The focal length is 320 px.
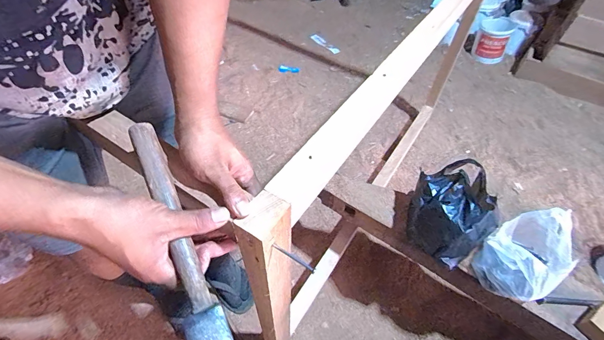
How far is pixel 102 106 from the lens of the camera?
42.0cm

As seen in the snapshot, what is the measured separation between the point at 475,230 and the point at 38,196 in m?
0.677

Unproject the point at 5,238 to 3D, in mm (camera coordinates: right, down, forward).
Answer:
(-967, 222, 1046)

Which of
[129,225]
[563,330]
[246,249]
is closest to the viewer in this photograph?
[129,225]

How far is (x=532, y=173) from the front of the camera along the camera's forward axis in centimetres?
126.2

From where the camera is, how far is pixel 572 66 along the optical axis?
5.024 ft

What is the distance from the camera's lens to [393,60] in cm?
56.6

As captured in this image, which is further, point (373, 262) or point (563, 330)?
point (373, 262)

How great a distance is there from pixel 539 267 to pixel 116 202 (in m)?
0.668

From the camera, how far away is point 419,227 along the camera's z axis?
722 millimetres

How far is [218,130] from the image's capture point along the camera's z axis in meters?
0.371

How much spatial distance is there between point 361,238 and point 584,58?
135.6 cm

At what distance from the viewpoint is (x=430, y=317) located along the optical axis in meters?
0.929

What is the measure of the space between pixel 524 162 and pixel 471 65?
2.545 feet

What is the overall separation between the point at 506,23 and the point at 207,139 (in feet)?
6.965

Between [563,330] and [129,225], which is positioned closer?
[129,225]

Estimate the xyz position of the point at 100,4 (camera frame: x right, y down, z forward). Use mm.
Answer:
(-233, -191, 371)

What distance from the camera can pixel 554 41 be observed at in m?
1.608

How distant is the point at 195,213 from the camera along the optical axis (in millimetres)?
330

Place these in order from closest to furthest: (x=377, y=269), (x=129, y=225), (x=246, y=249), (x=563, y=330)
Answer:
1. (x=129, y=225)
2. (x=246, y=249)
3. (x=563, y=330)
4. (x=377, y=269)

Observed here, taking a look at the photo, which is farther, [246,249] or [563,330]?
[563,330]

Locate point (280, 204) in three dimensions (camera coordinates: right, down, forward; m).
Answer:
(-0.024, 0.039, 0.365)

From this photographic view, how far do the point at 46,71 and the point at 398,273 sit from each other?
99.3 centimetres
